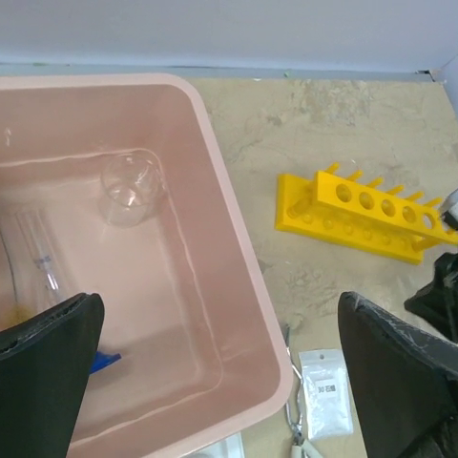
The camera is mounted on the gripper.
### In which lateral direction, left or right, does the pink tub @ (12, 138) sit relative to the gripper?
Left, no doubt.

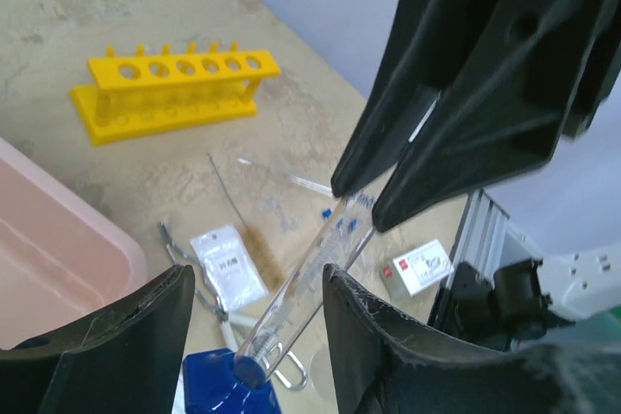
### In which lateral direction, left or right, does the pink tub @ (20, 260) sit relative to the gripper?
Left, no doubt.

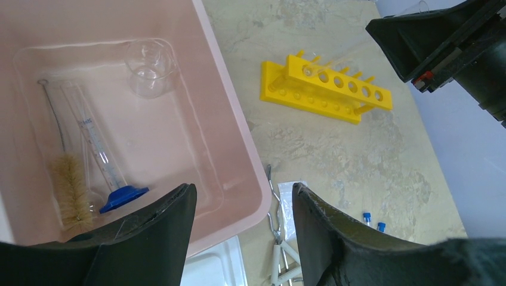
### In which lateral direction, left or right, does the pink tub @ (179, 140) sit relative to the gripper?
Left, no doubt.

